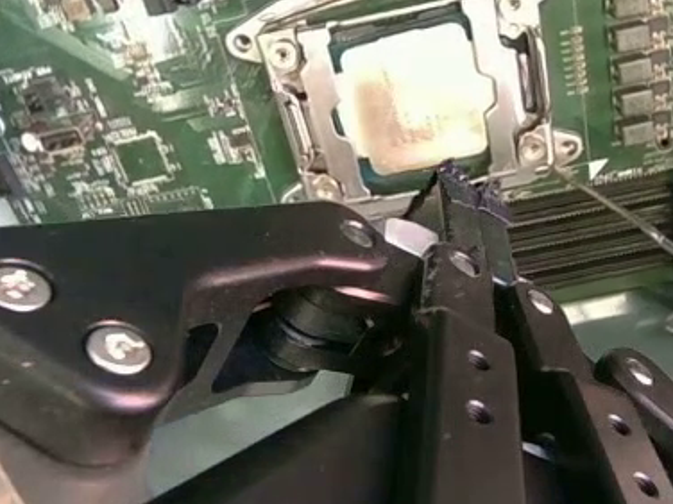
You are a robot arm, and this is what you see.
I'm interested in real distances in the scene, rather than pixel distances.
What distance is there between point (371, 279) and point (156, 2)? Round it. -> Around 14 centimeters, point to point.
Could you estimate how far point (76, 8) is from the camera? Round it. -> 22 centimeters.
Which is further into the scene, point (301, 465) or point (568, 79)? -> The more distant is point (568, 79).
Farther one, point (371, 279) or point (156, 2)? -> Point (156, 2) is the farther one.
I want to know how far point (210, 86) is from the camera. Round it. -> Its depth is about 23 centimeters.
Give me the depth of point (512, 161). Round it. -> Point (512, 161) sits about 23 centimeters away.
